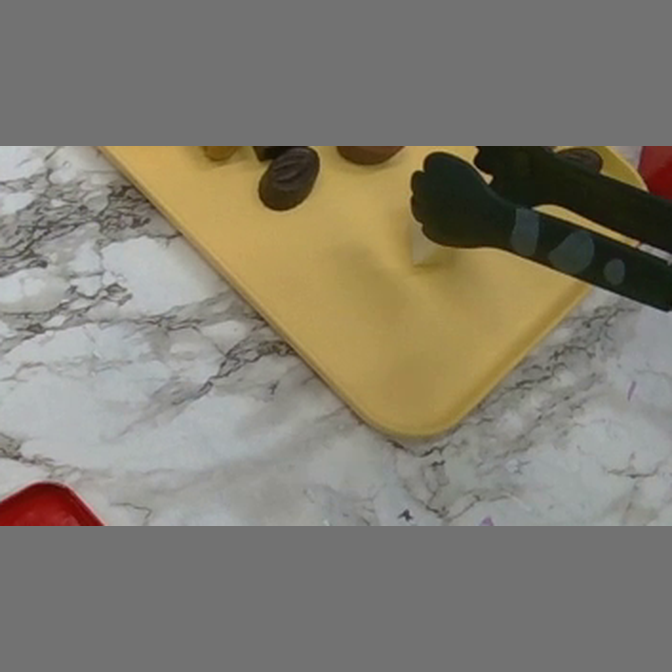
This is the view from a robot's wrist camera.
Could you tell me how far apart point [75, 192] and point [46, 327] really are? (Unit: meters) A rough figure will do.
0.07 meters
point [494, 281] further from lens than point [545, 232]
Yes
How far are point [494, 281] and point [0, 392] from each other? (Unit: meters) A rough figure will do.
0.25 meters
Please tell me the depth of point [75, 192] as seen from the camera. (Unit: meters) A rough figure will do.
0.40 meters
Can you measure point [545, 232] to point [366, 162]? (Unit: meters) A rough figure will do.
0.13 meters
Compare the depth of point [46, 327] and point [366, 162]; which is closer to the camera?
Point [46, 327]
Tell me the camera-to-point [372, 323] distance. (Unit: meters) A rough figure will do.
0.41 meters
